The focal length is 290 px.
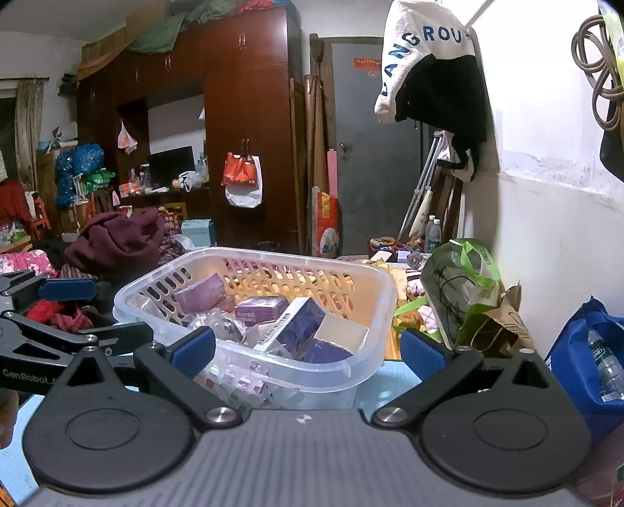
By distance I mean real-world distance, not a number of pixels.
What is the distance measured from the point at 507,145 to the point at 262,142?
6.105 feet

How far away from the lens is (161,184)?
8.802ft

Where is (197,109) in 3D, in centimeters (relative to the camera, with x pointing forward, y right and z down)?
(255.9, -118.5, -157.6)

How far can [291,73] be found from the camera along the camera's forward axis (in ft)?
6.62

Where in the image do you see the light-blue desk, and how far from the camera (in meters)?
[394, 384], 0.323 meters

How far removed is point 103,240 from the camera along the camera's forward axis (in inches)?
34.21

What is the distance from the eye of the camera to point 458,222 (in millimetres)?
1433

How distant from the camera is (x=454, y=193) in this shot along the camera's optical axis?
4.399ft

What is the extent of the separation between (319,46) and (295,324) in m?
2.90

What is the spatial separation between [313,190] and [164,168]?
1613mm

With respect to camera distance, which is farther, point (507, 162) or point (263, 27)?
point (263, 27)

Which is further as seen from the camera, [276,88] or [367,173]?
[367,173]

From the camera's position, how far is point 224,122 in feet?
7.16

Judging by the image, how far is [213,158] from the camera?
231.6 cm

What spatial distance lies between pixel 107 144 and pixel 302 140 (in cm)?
213.5

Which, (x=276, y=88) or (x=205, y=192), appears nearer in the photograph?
(x=276, y=88)

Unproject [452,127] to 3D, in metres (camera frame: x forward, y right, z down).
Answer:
(0.962, 0.552, -0.523)

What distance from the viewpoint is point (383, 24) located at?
2040 millimetres
